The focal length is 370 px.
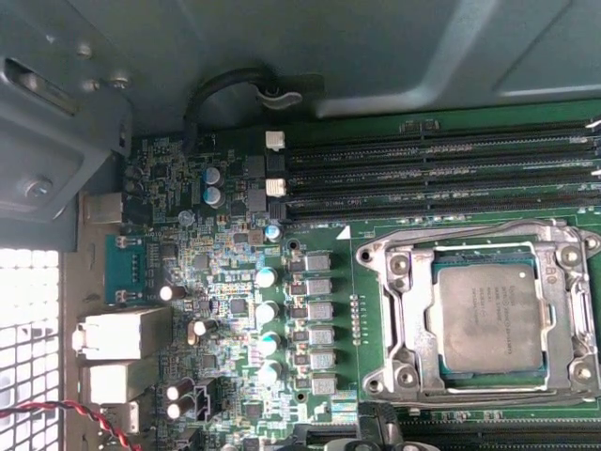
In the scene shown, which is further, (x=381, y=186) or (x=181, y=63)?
(x=381, y=186)

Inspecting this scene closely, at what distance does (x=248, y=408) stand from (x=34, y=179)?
122 mm

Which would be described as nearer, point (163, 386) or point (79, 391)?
point (79, 391)

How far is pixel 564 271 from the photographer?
15.2cm

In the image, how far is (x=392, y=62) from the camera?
13.6 centimetres

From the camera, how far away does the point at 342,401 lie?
0.526 ft

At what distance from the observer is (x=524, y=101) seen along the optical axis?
6.37 inches

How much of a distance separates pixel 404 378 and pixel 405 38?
0.129 m

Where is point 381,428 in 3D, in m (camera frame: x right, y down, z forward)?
(0.026, 0.064, 0.119)

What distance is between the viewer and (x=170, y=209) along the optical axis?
175 mm

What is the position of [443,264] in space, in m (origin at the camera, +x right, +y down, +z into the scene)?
(0.060, 0.015, 0.156)

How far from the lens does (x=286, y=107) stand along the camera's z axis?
16.1cm

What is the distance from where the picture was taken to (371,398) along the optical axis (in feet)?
0.520

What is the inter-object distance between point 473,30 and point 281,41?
2.40 inches

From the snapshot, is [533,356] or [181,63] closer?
[181,63]

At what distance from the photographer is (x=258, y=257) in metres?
0.169

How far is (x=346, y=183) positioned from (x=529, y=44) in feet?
0.269
